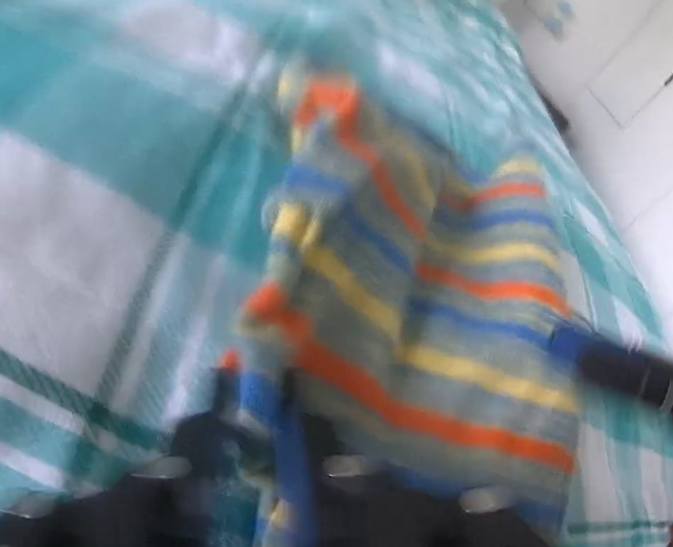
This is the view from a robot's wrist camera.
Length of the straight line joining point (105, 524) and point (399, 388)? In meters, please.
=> ~0.107 meters
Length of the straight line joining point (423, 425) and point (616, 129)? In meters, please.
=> ~1.821 meters
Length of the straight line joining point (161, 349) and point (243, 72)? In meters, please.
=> ~0.160 meters
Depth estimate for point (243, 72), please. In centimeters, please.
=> The camera is 21.1 centimeters from point (243, 72).
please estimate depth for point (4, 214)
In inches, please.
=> 4.0 inches or so.
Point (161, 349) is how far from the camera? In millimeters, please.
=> It's about 116 millimeters away.
